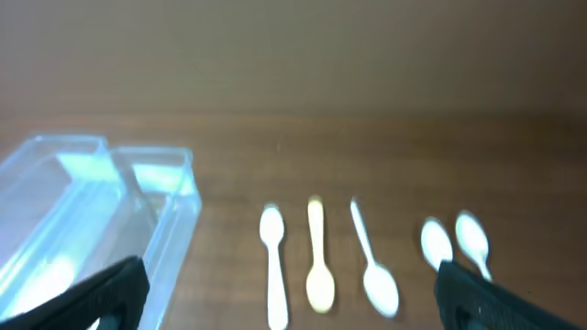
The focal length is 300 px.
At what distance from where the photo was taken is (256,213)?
1.471ft

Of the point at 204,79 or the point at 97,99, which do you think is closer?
the point at 204,79

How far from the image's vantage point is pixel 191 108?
62.9 centimetres

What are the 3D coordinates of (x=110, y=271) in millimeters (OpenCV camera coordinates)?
(-48, 29, 79)

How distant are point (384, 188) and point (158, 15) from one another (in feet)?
1.533

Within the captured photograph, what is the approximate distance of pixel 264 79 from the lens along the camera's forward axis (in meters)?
0.567

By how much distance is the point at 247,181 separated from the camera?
494mm

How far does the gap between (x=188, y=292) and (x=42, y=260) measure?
221 millimetres

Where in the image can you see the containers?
(164, 211)

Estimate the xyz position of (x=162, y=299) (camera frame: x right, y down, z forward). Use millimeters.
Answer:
(-156, 165, 360)

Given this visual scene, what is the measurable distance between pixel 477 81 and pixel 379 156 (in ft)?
0.766

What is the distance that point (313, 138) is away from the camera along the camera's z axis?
0.561 metres

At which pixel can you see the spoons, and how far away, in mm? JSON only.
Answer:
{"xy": [317, 257], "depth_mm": 393}

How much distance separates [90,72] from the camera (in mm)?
580

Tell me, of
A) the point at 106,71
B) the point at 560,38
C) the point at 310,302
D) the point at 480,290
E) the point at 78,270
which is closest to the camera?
the point at 480,290

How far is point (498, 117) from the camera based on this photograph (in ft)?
1.907

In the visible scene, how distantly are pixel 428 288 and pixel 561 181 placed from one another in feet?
1.008

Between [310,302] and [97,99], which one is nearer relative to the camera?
[310,302]

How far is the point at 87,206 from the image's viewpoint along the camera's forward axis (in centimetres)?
47.0
